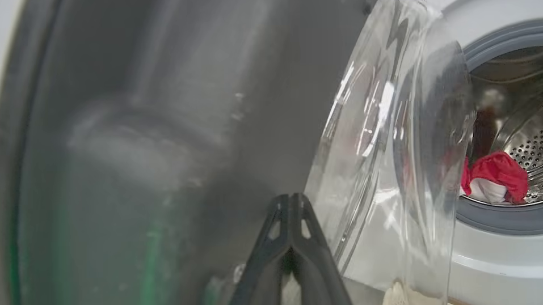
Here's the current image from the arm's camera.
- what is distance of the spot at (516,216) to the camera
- 42.5 cm.
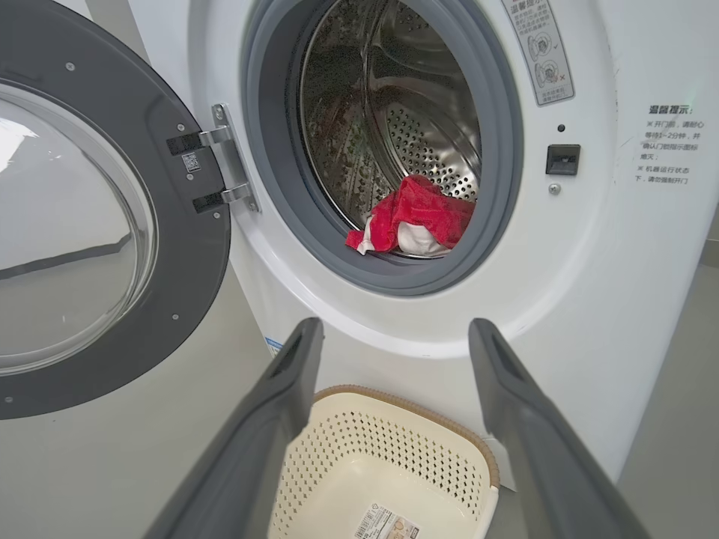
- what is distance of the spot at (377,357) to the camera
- 50.7 cm.
